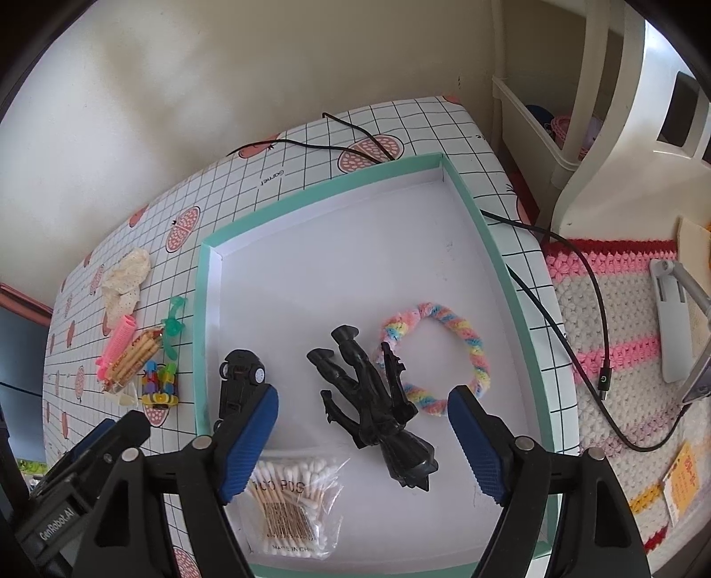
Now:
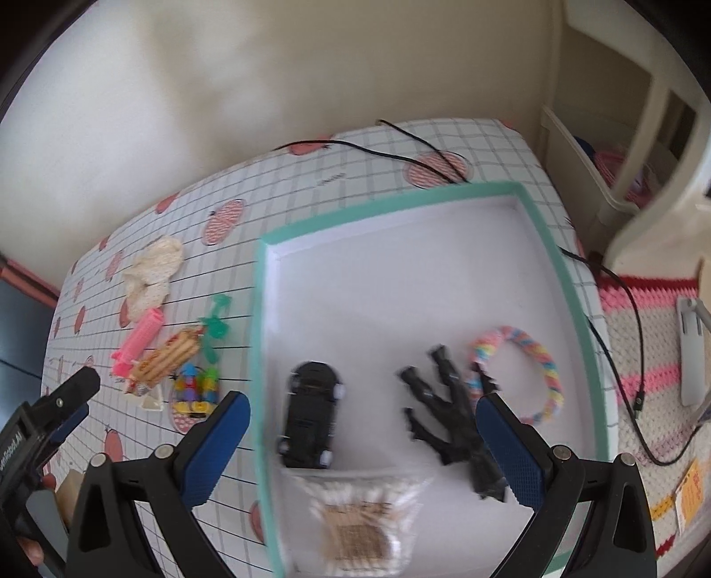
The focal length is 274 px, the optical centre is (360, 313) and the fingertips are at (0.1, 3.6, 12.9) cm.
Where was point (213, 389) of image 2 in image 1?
[171, 382]
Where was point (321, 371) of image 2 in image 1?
[245, 357]
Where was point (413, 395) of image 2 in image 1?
[324, 377]
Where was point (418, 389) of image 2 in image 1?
[328, 371]
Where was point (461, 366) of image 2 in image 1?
[375, 346]
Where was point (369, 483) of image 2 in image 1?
[292, 462]
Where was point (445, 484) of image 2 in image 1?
[365, 467]
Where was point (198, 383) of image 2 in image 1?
[159, 377]
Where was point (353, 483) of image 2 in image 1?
[275, 462]
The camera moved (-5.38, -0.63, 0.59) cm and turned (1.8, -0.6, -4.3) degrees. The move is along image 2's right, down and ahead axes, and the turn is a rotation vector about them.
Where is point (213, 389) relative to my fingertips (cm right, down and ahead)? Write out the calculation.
Match in image 1: (171, 382)
Lens distortion: too large to triangulate
Estimated depth ≈ 19.2 cm
Right of the camera ≈ -11.9 cm
Down from the camera ≈ 6.2 cm
Offset = (right, down, depth) − fingertips = (-11.9, 6.2, 19.2) − (0.1, 3.6, 12.9) = (-12.0, 2.6, 6.3) cm
Would the fingertips close on that exact spot? no
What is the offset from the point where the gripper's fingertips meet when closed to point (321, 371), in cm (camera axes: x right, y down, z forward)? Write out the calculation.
Match in image 1: (245, 357)
Lens distortion: too large to triangulate
Estimated depth ≈ 16.5 cm
Right of the camera = (x − centre x) × depth ÷ focal length = (321 − 360) × 16.5 ÷ 274 = -2.3 cm
Down from the camera = (y − centre y) × depth ÷ focal length = (371 − 313) × 16.5 ÷ 274 = 3.5 cm
Offset = (right, down, depth) − fingertips = (-2.3, 3.5, 16.5) − (0.1, 3.6, 12.9) = (-2.4, -0.1, 3.6) cm
Would the fingertips close on that exact spot? no
